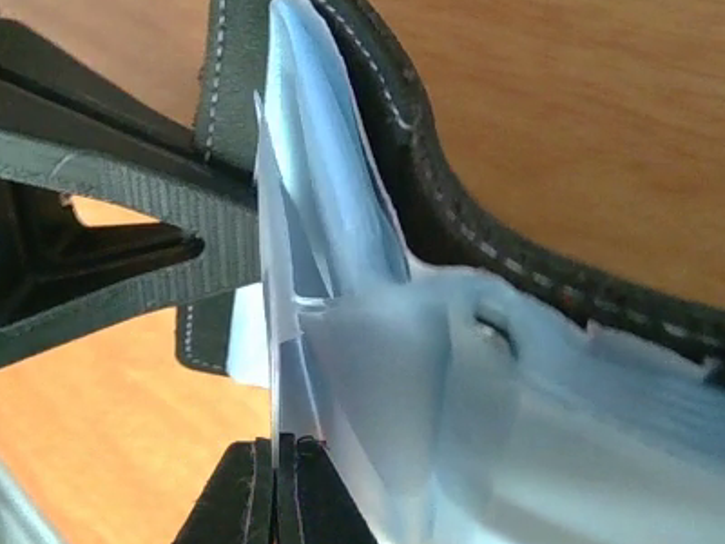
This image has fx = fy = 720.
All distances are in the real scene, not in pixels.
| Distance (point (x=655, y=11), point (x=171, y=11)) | 5.2 inches |
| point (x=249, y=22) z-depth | 4.6 inches |
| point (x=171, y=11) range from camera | 7.9 inches |
